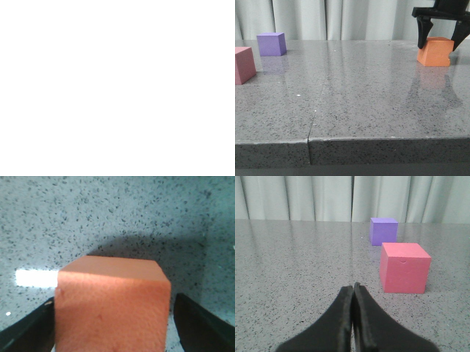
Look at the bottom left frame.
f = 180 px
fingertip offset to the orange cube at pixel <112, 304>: left by 0 cm, up by 2 cm, back by 2 cm
